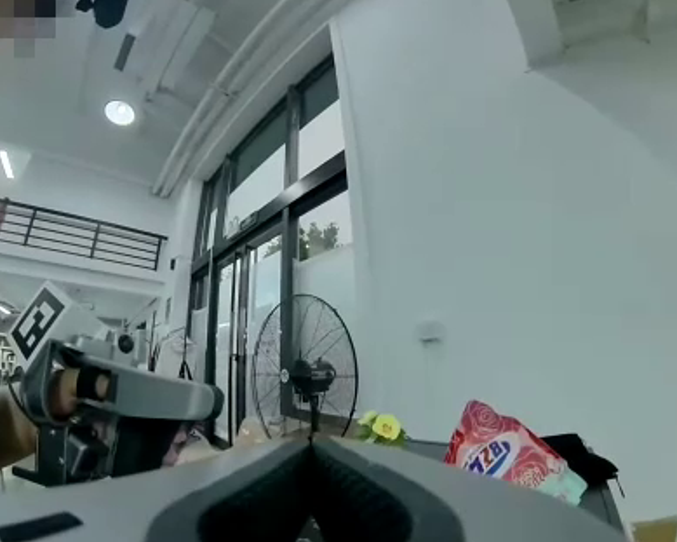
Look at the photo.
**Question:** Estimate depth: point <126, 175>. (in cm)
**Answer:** approximately 374.9cm

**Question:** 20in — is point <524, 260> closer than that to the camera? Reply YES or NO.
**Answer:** NO

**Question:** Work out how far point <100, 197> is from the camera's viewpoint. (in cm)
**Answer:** approximately 342.2cm

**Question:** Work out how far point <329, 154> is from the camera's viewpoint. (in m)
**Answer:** approximately 2.286m

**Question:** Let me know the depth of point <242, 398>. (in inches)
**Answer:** approximately 91.2in

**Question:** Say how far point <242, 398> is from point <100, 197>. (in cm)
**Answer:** approximately 416.9cm

